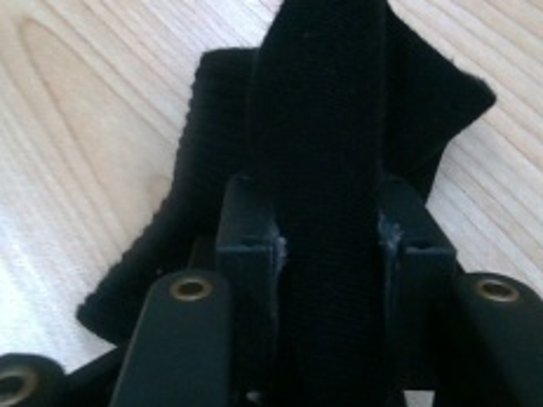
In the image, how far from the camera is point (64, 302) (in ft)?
0.357

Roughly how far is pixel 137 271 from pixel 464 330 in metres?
0.055

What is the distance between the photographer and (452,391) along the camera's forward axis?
72 mm

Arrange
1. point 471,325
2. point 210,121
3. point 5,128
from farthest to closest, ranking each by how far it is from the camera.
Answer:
1. point 5,128
2. point 210,121
3. point 471,325

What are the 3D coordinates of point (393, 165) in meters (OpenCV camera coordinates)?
(0.024, -0.008, 0.102)

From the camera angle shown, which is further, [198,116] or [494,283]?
[198,116]

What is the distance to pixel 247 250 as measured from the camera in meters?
0.076

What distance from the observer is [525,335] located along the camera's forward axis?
64 millimetres

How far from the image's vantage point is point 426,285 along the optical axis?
77 mm

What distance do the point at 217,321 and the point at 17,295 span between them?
0.210 feet

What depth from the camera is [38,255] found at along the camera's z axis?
11.2 centimetres

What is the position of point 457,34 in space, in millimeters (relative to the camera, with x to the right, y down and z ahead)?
(52, -47, 142)

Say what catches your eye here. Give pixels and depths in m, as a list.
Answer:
- black cloth [330, 118]: 0.085 m

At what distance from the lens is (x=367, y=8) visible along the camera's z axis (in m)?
0.080

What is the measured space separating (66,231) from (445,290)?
0.267ft

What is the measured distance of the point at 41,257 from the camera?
0.112 metres

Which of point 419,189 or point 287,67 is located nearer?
point 287,67
